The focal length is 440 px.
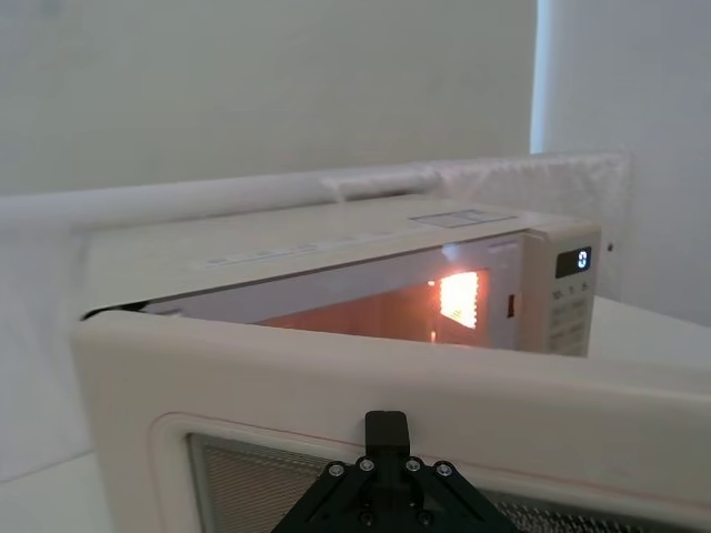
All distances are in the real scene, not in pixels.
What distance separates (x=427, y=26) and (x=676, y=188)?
0.62 meters

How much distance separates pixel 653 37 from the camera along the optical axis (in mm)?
874

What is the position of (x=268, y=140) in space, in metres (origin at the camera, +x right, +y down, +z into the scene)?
(-0.132, -0.183, 0.637)

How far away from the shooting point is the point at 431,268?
0.34 metres

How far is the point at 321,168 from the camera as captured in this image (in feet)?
2.28

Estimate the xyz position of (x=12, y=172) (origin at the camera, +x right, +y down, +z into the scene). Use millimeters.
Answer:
(-377, -103, 475)

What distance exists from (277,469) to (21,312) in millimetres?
392

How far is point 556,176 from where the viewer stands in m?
0.85

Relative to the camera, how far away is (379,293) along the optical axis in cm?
31.6

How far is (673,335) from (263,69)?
0.80 meters

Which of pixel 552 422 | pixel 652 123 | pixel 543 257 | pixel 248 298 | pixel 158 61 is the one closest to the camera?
pixel 552 422

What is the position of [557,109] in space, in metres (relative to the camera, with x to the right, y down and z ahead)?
(0.469, -0.374, 1.039)

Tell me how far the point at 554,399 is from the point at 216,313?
181 millimetres

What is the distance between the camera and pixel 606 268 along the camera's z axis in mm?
1001

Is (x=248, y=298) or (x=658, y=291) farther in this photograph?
(x=658, y=291)

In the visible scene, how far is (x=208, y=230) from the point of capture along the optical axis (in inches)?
17.17

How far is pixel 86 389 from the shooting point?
0.21 m

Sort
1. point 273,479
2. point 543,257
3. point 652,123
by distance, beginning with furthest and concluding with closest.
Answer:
point 652,123, point 543,257, point 273,479

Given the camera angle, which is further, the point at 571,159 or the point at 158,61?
the point at 571,159

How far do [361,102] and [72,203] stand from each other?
0.45 metres

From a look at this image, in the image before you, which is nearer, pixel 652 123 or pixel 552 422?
pixel 552 422

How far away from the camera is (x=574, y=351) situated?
0.44m

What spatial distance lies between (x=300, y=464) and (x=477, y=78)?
2.837ft
